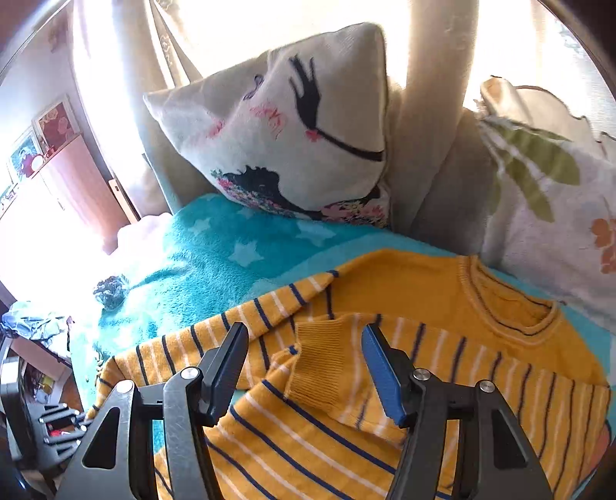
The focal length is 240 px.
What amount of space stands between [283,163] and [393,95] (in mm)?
146

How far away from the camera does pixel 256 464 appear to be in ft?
0.474

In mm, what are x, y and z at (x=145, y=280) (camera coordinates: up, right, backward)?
(-28, -281, -350)

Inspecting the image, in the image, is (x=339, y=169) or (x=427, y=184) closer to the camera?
(x=339, y=169)

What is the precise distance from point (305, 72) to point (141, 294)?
39.3 cm

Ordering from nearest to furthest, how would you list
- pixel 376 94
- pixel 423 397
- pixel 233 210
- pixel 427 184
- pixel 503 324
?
pixel 423 397 < pixel 376 94 < pixel 503 324 < pixel 427 184 < pixel 233 210

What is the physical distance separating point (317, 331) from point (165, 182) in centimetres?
49.4

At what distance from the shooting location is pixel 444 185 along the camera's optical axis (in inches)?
9.83

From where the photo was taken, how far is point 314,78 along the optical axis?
0.442ft

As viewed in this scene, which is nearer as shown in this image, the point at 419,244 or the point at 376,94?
the point at 376,94

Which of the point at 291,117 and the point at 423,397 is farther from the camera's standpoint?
the point at 291,117

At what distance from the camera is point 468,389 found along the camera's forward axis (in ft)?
0.206

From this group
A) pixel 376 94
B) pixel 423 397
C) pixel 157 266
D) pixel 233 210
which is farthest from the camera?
pixel 233 210

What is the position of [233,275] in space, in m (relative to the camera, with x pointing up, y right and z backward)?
(-0.014, -0.089, -0.291)

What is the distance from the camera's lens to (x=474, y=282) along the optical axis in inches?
8.24

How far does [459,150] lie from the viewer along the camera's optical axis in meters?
0.198

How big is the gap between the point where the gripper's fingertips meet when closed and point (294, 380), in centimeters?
7.6

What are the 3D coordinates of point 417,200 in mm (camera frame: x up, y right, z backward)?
(89, 156, -293)

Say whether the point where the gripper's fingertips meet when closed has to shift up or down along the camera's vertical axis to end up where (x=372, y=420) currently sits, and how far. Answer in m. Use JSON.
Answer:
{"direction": "down", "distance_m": 0.089}

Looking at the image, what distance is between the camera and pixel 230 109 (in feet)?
0.684

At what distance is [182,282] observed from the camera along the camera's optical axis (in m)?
0.324

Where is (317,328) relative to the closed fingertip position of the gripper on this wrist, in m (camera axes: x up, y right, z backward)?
(-0.019, 0.010, -0.073)

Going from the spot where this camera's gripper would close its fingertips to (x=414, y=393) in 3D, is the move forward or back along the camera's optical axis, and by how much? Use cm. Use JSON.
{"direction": "back", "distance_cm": 6.3}

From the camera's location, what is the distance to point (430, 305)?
0.689 feet

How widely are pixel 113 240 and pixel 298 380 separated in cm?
172.5

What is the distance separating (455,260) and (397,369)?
0.209 meters

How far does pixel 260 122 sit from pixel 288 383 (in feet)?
0.758
